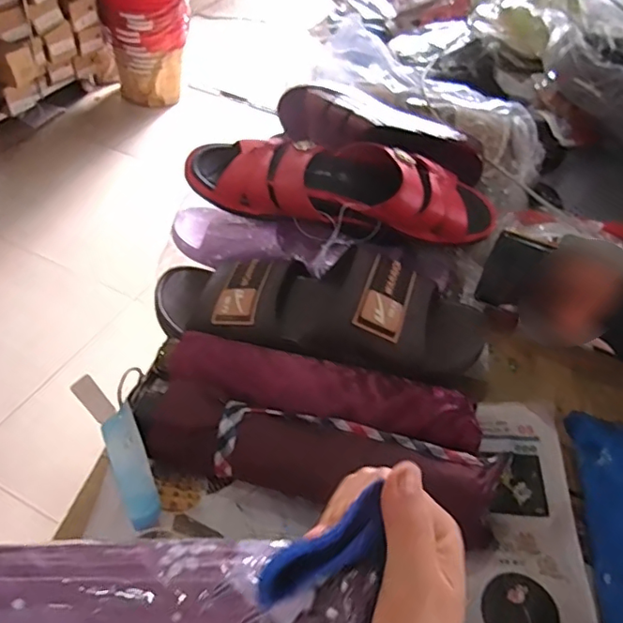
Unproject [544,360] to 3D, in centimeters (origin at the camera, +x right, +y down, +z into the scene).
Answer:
(22.4, 4.7, 52.9)

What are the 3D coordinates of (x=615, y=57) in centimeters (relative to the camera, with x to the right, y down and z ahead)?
(33.7, -28.2, 60.3)

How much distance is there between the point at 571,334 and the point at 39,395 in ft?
4.152

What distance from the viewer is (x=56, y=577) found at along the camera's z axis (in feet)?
0.847

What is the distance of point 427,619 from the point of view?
0.252 m

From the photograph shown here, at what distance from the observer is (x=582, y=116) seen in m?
0.640

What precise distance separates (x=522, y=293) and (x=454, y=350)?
0.345 ft

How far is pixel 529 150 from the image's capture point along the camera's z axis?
1.985 ft

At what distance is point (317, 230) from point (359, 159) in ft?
0.272

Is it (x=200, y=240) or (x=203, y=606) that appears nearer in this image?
(x=203, y=606)

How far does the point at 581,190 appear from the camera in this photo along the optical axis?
2.052ft

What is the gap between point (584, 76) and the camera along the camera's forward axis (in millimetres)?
589

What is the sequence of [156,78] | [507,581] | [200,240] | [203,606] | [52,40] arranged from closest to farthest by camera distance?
1. [203,606]
2. [507,581]
3. [200,240]
4. [52,40]
5. [156,78]

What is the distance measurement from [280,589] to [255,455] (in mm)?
176

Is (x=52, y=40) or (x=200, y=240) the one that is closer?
(x=200, y=240)

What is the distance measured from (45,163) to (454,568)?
7.186ft

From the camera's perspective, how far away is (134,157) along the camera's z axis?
2204 millimetres

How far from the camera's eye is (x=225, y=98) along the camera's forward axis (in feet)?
8.117

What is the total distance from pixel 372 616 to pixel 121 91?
8.049 feet

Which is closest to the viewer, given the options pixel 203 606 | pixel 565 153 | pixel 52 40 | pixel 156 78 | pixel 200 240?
pixel 203 606

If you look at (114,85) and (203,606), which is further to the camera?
(114,85)

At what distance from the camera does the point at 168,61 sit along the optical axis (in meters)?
2.239

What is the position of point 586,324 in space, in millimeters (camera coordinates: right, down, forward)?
(239, 11, 477)
